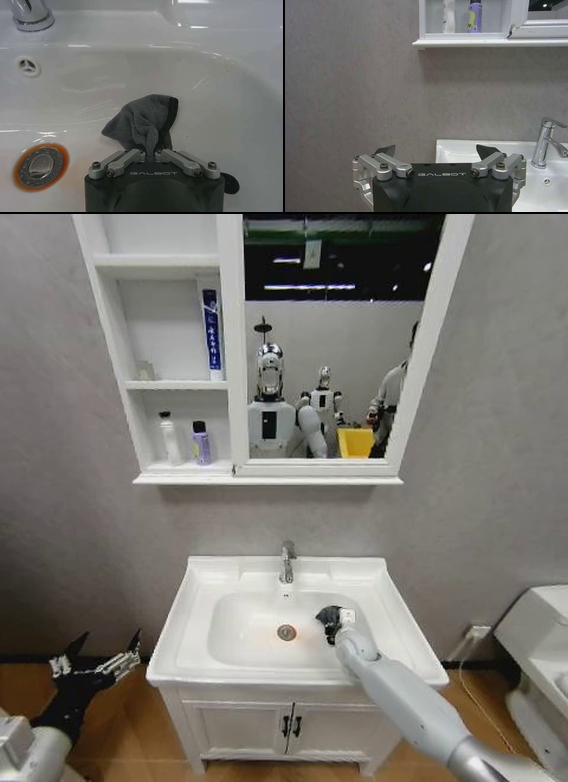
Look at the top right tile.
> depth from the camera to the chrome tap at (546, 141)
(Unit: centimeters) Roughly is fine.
62
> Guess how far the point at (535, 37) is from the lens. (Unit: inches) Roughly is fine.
21
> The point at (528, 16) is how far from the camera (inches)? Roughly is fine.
21
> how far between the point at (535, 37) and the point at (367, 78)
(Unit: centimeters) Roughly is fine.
61
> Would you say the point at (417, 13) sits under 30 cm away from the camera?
no
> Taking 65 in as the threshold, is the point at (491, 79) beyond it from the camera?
no
